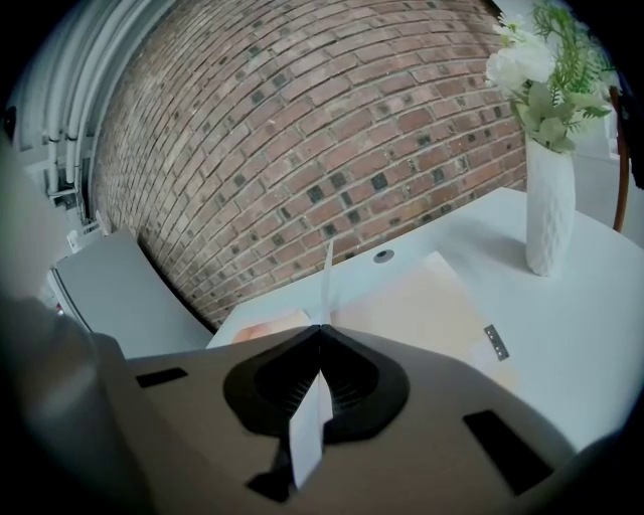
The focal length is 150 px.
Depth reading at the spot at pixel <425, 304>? 22.2 cm.
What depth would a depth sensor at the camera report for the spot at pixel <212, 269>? 61.8 cm.
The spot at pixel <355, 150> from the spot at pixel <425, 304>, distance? 40.4 cm.
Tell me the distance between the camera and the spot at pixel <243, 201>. 46.4 cm.
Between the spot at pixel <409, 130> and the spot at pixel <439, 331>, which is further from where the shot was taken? The spot at pixel <409, 130>.
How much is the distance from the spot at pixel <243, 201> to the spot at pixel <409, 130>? 55.3 cm.
